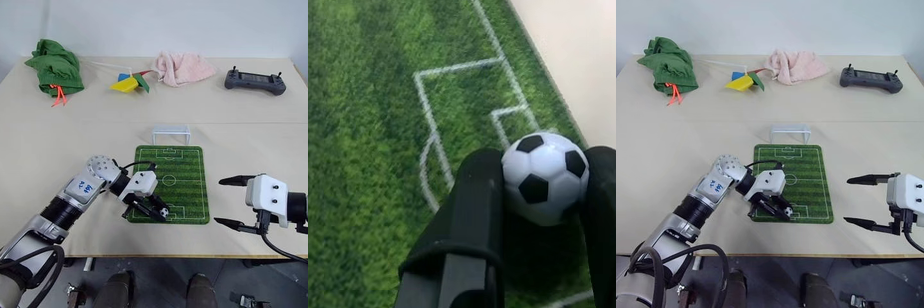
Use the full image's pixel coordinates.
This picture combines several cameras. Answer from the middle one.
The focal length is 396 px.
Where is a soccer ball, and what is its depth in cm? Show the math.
Position in the image: (544, 177)
Edges: (513, 210), (571, 143)
Span in pixels = √((571 − 513)² + (210 − 143)²) = 89 px
True span ≈ 2.0 cm
Distance from the camera = focal length × true span / span in pixels = 396 × 2.0 / 89 = 8.9 cm
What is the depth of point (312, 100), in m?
0.118
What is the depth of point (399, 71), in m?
0.127
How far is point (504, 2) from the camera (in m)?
0.149
